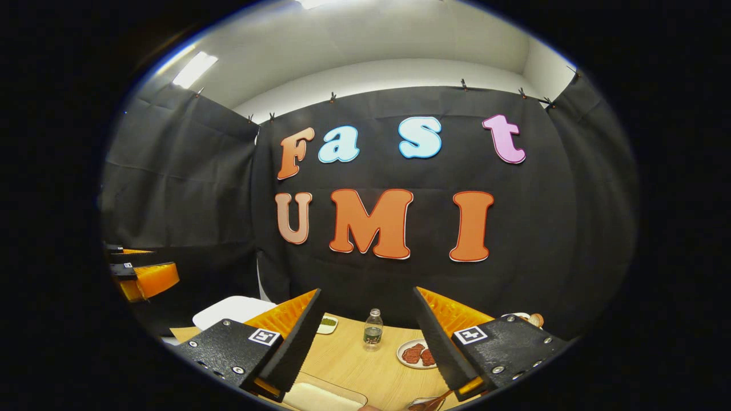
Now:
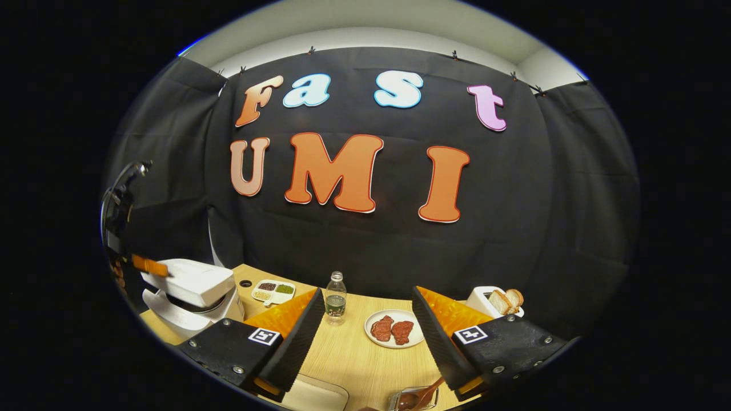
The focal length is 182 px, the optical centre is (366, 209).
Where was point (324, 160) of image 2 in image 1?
[362, 215]
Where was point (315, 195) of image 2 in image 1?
[356, 245]
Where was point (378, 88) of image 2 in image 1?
[401, 138]
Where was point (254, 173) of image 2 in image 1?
[300, 225]
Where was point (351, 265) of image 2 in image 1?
[391, 304]
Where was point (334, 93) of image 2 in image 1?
[363, 147]
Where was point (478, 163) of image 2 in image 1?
[502, 201]
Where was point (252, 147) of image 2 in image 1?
[296, 201]
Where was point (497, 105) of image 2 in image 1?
[513, 134]
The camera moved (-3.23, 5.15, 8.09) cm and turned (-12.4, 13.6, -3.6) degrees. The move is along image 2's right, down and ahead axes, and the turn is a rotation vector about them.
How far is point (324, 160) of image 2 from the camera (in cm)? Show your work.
Same point in image 1: (362, 215)
Lens distortion: too large to triangulate
Depth ≈ 60.4 cm
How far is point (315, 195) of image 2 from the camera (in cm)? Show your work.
Same point in image 1: (356, 245)
Lens distortion: small
Without the rotation = (356, 245) rotated by (12.4, -13.6, 3.6) degrees = (311, 204)
Parallax in y = 204 - 195 = 9 px, too small to triangulate
Depth ≈ 63.3 cm
